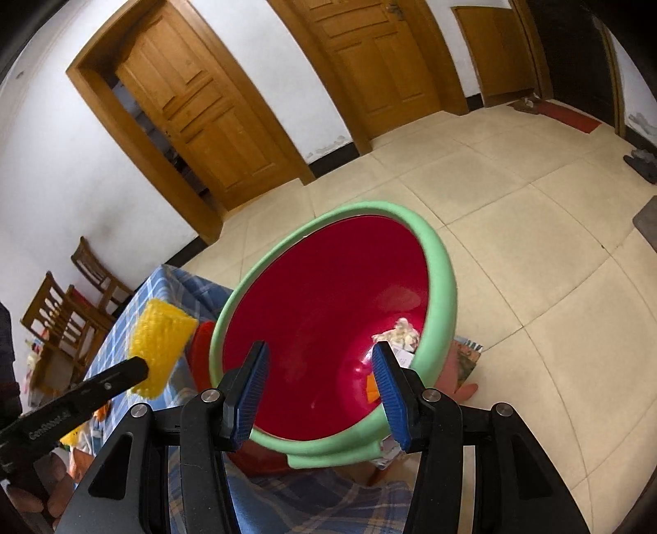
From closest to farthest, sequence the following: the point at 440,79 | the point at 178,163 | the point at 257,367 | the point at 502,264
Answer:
the point at 257,367 < the point at 502,264 < the point at 440,79 < the point at 178,163

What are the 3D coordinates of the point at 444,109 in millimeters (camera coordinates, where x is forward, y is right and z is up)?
(1526, 980, 1381)

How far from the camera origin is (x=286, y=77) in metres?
1.14

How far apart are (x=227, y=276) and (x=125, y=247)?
47.32 inches

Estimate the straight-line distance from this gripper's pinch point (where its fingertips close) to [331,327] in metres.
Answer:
0.25

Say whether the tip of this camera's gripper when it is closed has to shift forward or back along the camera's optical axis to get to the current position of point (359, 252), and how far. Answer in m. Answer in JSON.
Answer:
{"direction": "forward", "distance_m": 0.169}

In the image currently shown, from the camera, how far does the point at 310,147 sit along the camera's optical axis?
4.911 feet

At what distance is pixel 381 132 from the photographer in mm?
1669

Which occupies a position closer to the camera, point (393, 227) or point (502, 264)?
point (393, 227)

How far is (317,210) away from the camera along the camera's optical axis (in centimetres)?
138.1

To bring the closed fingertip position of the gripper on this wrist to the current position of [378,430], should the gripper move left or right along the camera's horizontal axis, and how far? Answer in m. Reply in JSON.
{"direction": "right", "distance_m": 0.032}

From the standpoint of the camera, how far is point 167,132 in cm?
149.7

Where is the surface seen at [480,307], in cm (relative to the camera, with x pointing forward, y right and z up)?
(63.6, 45.9, -7.8)

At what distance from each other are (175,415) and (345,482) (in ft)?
1.09

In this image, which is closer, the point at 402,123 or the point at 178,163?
the point at 402,123

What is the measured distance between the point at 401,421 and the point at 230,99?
1.92m

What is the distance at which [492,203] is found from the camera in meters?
0.83

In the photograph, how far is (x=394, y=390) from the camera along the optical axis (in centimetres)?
8.2

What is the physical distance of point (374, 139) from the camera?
1672 mm

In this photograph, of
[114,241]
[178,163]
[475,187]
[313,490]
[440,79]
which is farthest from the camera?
[178,163]

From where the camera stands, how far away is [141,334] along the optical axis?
14.7cm

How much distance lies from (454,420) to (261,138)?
1.92m

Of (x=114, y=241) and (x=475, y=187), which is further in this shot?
(x=114, y=241)

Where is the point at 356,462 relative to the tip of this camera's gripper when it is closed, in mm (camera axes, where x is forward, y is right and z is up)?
(5, 21, -81)

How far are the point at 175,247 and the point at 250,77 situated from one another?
1413 mm

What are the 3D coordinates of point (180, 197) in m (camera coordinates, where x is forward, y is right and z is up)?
(1.576, -1.045, 0.612)

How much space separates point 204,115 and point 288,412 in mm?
1973
